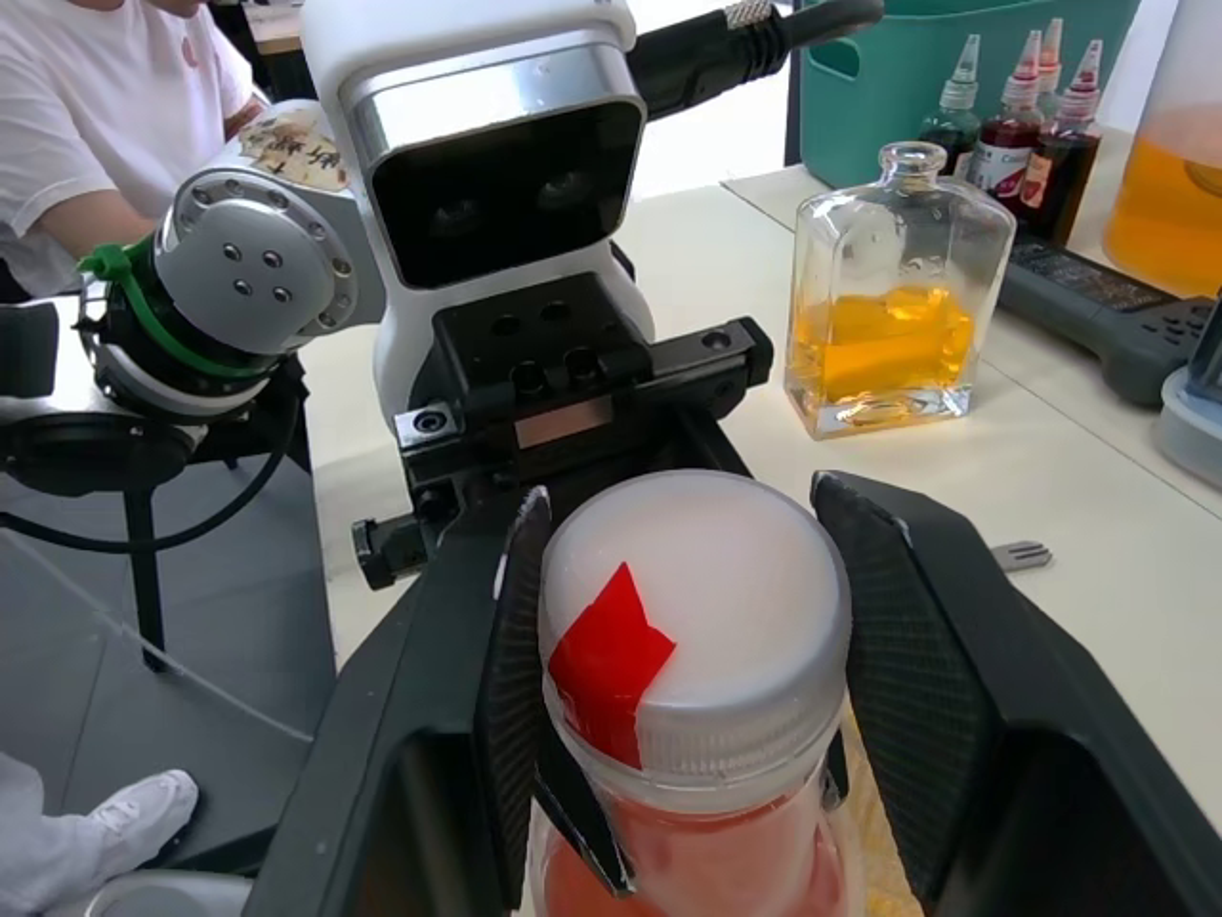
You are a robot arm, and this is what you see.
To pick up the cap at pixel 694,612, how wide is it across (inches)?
1.3
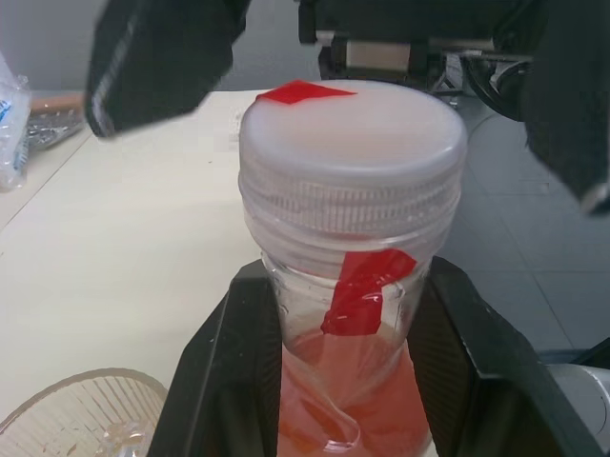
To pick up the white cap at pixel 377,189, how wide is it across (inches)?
1.5
